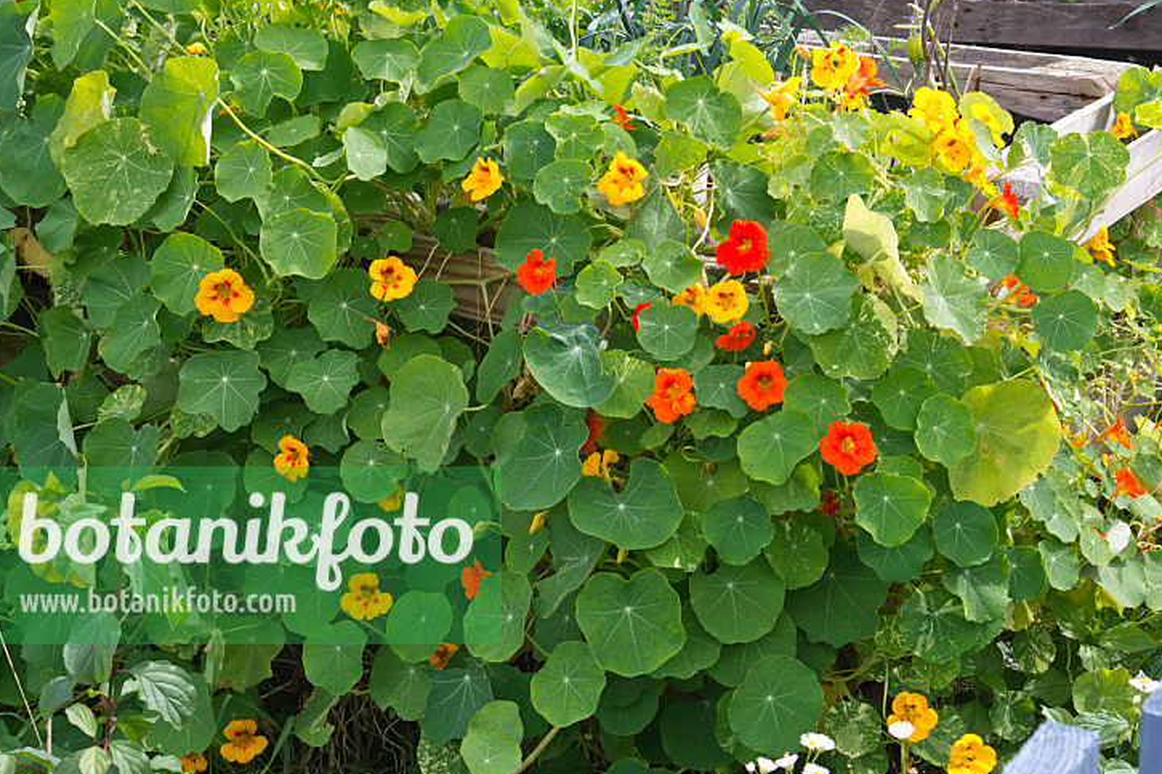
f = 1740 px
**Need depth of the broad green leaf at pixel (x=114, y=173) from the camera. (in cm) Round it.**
Close to 147 cm.

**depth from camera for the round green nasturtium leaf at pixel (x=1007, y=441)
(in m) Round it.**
It's 1.43 m away.

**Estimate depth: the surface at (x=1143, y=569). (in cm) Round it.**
I'd say 156 cm.

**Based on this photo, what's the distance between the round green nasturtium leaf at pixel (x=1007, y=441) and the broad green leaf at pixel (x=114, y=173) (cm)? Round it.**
About 78 cm.

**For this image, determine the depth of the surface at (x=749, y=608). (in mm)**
Maybe 1423 mm.

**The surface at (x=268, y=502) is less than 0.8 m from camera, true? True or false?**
false

